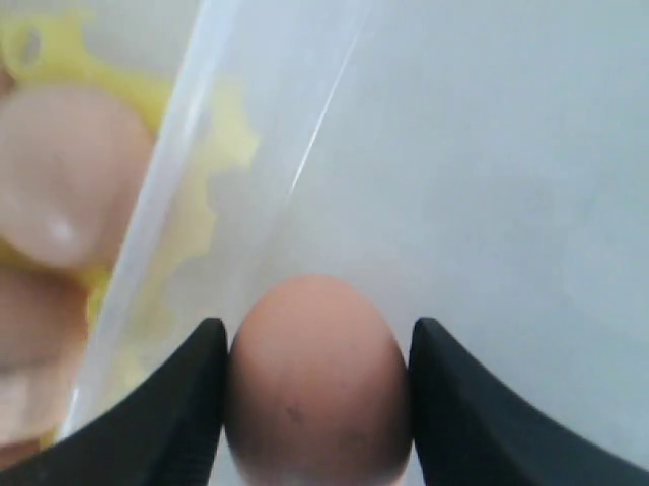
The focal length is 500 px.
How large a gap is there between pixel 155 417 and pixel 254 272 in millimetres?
91

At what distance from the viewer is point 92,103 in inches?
5.18

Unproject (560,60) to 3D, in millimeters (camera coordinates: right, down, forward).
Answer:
(63, -43, 134)

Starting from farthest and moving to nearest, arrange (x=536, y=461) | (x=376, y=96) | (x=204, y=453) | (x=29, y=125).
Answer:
1. (x=376, y=96)
2. (x=29, y=125)
3. (x=204, y=453)
4. (x=536, y=461)

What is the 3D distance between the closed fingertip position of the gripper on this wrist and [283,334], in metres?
0.023

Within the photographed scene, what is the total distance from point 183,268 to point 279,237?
3.5 cm

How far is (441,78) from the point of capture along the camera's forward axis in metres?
0.144

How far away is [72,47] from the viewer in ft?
0.605

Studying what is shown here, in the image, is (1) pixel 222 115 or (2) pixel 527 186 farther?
(1) pixel 222 115

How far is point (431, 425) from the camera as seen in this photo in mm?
102

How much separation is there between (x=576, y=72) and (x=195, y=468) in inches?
5.12

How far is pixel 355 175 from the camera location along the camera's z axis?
155mm

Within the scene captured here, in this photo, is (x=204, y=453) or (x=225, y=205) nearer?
(x=204, y=453)

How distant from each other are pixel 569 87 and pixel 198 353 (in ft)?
0.376

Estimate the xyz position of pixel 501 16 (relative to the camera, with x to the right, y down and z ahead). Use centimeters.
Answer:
(4.9, -5.6, 13.8)

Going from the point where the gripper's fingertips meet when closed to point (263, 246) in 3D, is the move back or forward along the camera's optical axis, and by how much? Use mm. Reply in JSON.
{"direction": "forward", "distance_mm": 46}

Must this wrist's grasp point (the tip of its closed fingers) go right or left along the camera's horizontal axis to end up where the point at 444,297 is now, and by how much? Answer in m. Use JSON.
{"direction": "right", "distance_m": 0.037}

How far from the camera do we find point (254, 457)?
9.5cm

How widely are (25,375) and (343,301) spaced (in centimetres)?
8.4

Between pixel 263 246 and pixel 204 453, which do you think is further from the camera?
pixel 263 246

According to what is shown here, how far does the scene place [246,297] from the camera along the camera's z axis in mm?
168

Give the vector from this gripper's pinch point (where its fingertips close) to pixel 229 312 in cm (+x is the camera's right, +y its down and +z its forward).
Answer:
(-3.1, -0.1, 4.9)

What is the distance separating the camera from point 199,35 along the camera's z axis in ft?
0.556

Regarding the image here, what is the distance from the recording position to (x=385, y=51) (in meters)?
0.148

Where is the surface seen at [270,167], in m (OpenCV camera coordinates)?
(-0.017, -0.018, 0.164)

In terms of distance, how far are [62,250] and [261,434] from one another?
0.225ft

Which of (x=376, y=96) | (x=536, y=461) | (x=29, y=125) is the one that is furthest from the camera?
(x=376, y=96)
